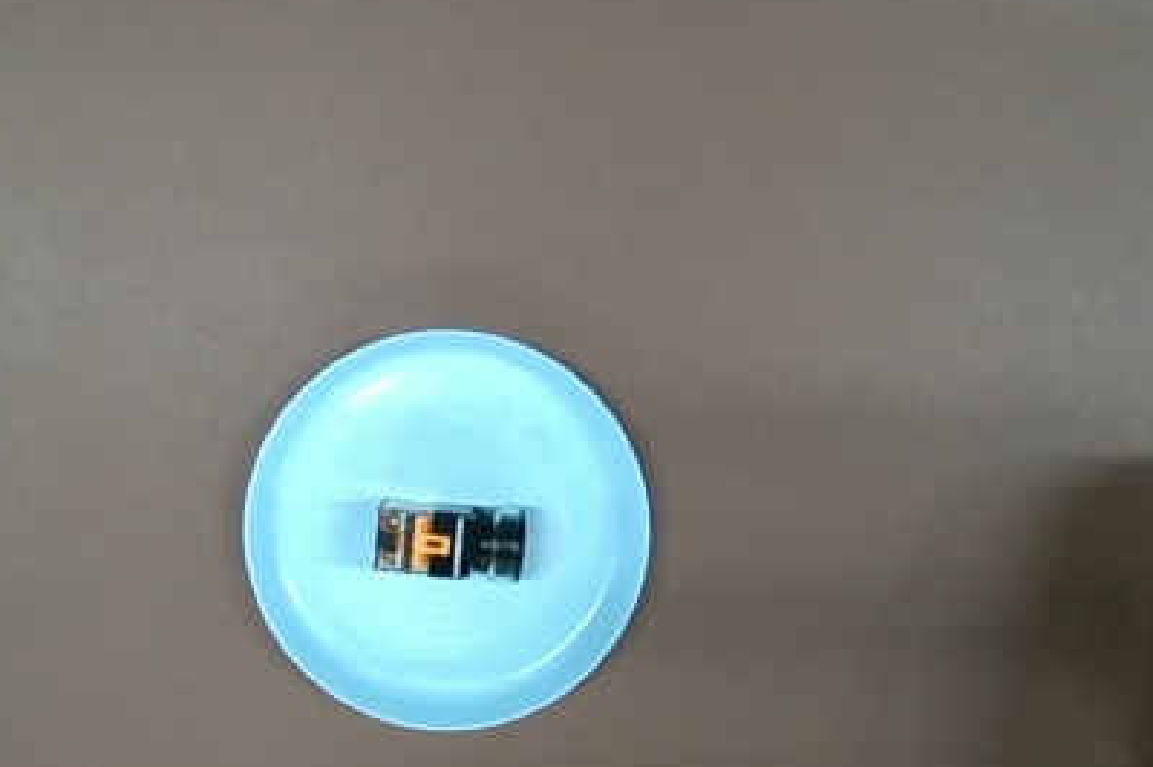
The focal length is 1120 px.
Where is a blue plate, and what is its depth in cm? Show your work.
Location: (445, 413)
Edges: (246, 530), (650, 530)
Size in pixels = 650 - 246 = 404 px
Actual size ≈ 18.6 cm
Depth = focal length * actual size / size in pixels = 1120 * 18.6 / 404 = 51.6 cm
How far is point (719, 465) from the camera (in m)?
0.530
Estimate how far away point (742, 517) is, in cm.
53.3
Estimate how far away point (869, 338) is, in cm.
52.4
